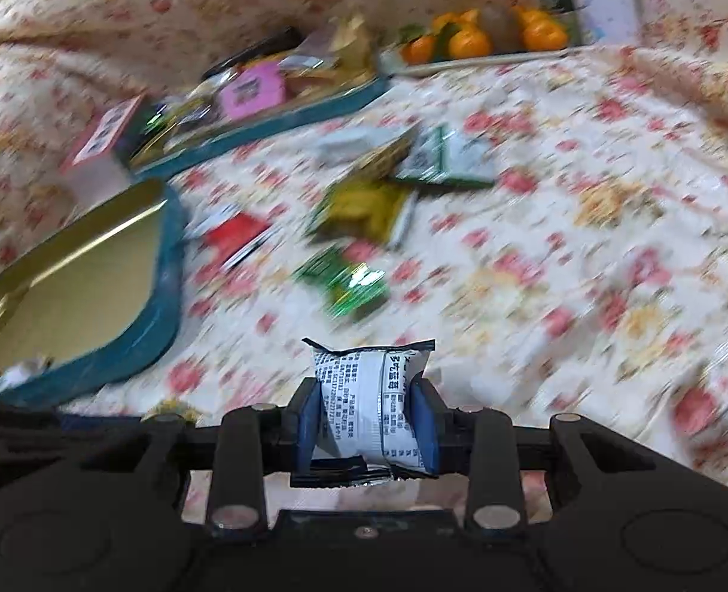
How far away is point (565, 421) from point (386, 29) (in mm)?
545

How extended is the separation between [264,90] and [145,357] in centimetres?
29.7

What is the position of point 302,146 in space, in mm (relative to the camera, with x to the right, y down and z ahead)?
(-55, -132, 378)

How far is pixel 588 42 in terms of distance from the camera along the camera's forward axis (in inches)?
13.89

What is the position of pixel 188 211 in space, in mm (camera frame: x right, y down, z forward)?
(-158, -75, 375)

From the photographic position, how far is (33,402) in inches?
9.67

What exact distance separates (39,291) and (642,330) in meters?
0.52

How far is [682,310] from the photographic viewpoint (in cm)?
17.1

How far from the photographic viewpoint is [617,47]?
307 mm

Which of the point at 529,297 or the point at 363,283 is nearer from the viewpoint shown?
the point at 529,297

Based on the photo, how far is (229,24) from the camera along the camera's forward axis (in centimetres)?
48.0

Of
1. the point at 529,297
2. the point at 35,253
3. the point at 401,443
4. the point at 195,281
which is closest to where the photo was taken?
the point at 401,443

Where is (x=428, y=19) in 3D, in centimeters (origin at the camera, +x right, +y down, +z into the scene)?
(7.9, -34.1, 47.2)

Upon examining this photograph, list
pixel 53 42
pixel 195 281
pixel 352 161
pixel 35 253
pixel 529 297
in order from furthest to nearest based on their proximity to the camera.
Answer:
pixel 53 42 > pixel 35 253 > pixel 352 161 > pixel 195 281 > pixel 529 297

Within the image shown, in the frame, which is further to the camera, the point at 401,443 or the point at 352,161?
the point at 352,161

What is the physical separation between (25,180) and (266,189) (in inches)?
13.97

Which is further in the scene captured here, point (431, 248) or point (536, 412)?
point (431, 248)

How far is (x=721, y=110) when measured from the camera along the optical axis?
0.714 ft

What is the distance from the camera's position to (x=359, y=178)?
276mm

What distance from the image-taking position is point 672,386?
0.15m

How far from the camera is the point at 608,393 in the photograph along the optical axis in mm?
163

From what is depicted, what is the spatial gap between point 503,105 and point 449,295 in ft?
0.64

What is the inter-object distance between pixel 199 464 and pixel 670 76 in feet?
1.25
